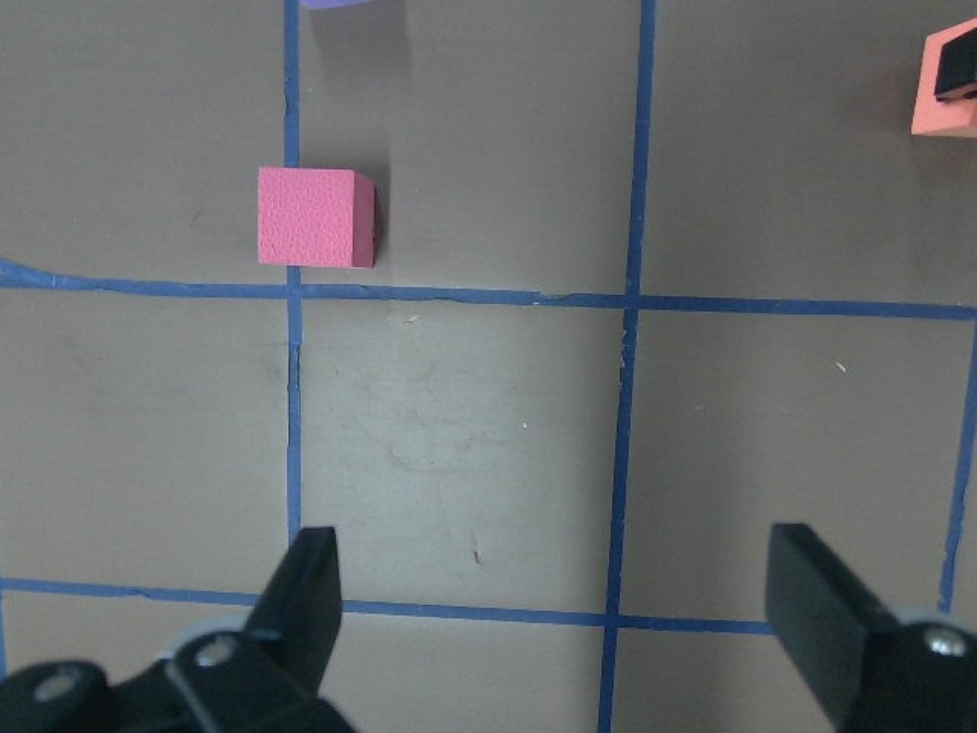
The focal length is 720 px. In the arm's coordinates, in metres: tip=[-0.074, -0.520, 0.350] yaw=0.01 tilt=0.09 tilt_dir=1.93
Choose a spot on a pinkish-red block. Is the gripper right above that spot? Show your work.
Pinkish-red block: at (313, 213)
Going straight down, the gripper lands at: (544, 359)
Error right in the image ≈ -0.142 m
Error up in the image ≈ 0.099 m
Image right, in the arm's axes = (cos(yaw), sin(yaw)) = (cos(0.01), sin(0.01)) = (1.000, 0.010)
Image up, in the arm's axes = (-sin(yaw), cos(yaw)) = (-0.010, 1.000)
Move = error right × image right + error up × image up = -0.142 × (1.000, 0.010) + 0.099 × (-0.010, 1.000) = (-0.143, 0.098) m
Goal = tip + move = (-0.074, -0.520) + (-0.143, 0.098) = (-0.217, -0.422) m
Length of the move = √((-0.143)² + 0.098²) = 0.173 m
Lined up (within 0.02 m)? 0.173 ≥ 0.02, so no
